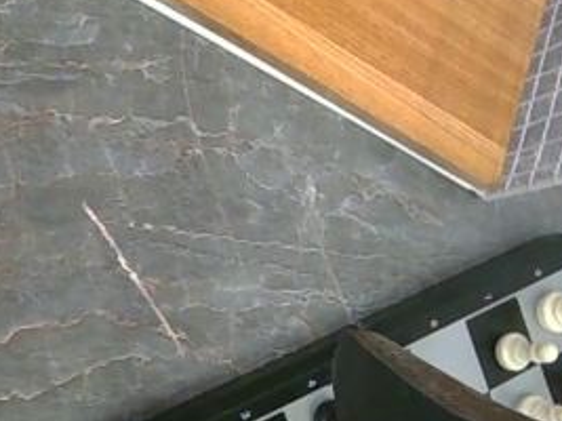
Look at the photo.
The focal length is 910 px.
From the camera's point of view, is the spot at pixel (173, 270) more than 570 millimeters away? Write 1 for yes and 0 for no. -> 0
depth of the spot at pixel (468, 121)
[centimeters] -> Roughly 42.7 centimeters.
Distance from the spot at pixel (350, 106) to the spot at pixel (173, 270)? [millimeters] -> approx 108 millimeters
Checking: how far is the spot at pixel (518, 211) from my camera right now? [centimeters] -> Maybe 45.4 centimeters.
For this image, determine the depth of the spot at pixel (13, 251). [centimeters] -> Somewhere near 31.6 centimeters.
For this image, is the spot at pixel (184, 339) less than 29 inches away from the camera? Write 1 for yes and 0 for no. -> 1
